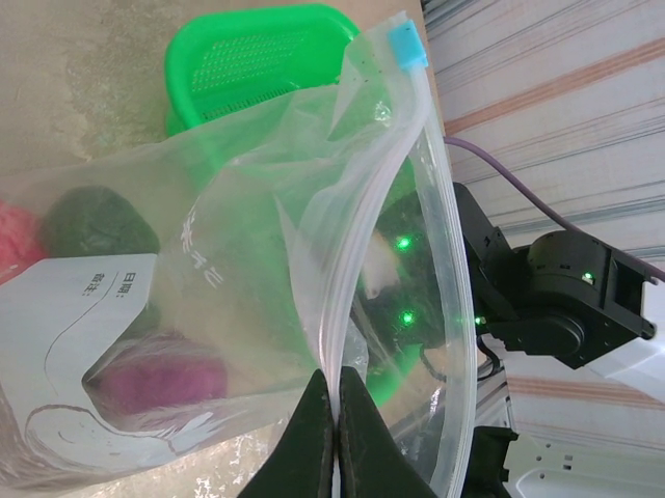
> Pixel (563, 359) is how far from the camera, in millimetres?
Approx. 284 mm.
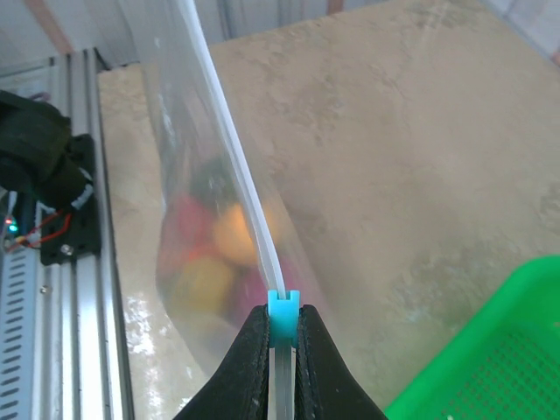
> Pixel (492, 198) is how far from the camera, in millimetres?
Approx. 436 mm.
